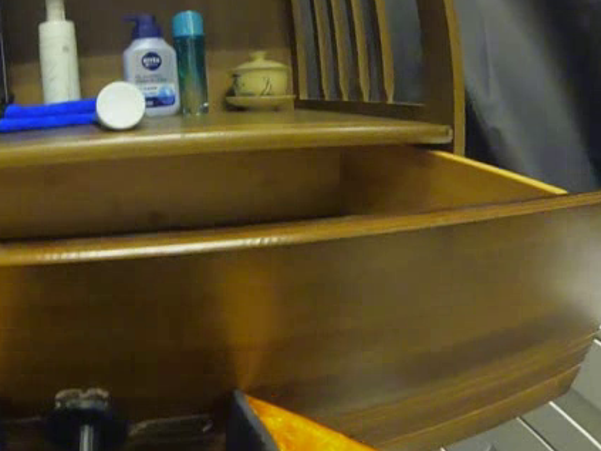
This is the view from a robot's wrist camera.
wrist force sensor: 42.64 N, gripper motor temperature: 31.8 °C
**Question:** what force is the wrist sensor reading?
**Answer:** 42.64 N

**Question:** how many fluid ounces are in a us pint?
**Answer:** there are 16 us fluid ounces in a us pint.

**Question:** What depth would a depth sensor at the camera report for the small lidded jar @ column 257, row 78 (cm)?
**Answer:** It's roughly 55.8 centimeters from the lens.

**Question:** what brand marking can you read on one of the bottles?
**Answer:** it says nivea.

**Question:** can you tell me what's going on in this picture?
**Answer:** a curved wooden drawer is pulled open beneath a shelf holding a few toiletry bottles, a blue item with a round white end and a small lidded pot, with dark fabric behind and part of a gripper at the bottom.

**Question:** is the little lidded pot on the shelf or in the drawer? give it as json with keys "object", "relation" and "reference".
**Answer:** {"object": "lidded pot", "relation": "on", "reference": "shelf"}

